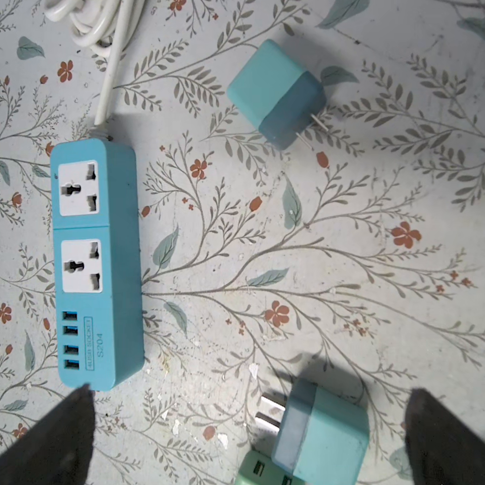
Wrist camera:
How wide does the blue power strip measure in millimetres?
~56 millimetres

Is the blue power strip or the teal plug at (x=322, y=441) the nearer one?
the teal plug

